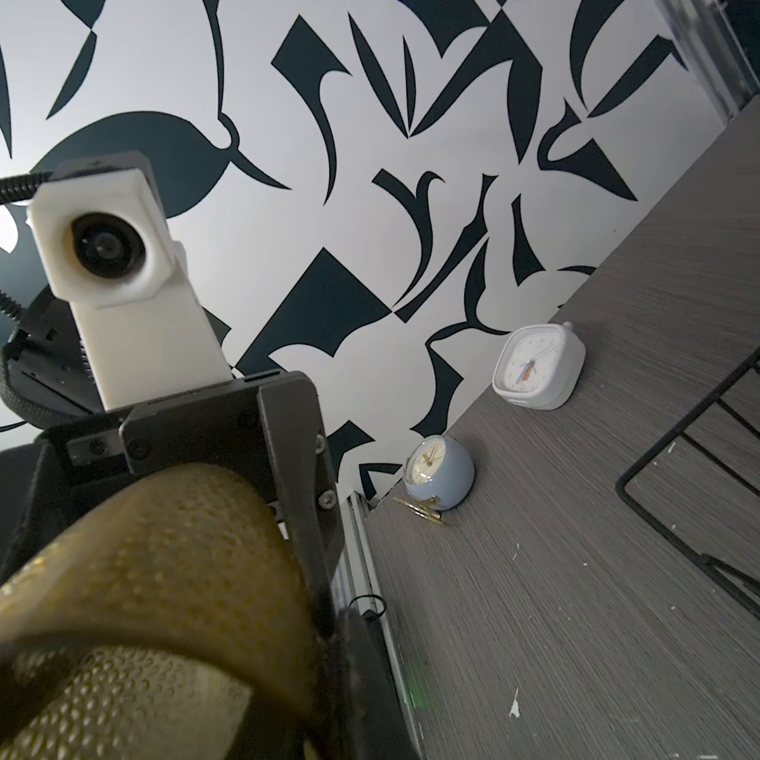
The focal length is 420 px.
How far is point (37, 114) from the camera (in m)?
0.492
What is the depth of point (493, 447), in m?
0.534
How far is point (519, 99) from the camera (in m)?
0.540
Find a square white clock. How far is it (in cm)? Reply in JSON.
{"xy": [539, 368], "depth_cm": 49.1}
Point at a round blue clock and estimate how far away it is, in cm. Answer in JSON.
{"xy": [439, 474], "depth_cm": 51.4}
